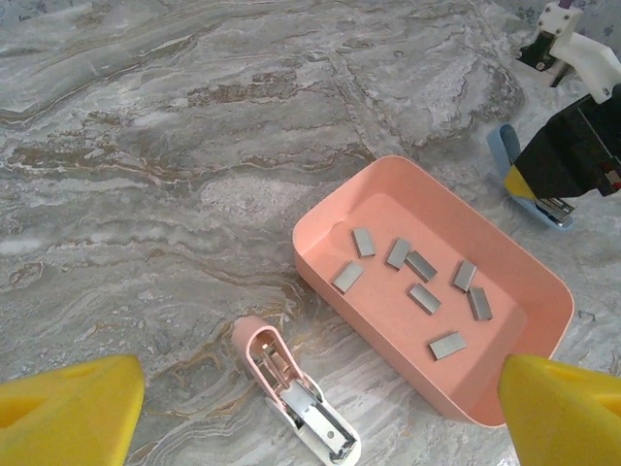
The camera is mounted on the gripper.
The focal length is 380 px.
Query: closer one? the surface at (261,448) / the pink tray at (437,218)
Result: the surface at (261,448)
